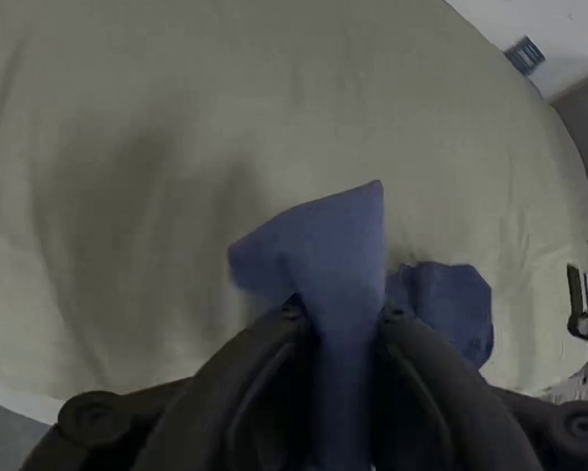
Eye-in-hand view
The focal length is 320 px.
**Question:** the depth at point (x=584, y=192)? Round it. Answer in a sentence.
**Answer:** Point (x=584, y=192) is at a depth of 79 cm.

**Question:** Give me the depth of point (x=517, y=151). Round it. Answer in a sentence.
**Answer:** Point (x=517, y=151) has a depth from the camera of 62 cm.

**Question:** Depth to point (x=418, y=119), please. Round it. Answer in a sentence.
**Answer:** Looking through the camera, point (x=418, y=119) is about 45 cm away.

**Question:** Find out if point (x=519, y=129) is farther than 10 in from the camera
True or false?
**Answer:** True.

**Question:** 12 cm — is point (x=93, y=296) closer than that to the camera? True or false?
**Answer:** False.

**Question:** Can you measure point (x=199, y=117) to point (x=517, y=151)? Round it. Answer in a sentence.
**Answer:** From point (x=199, y=117) to point (x=517, y=151) it is 72 cm.

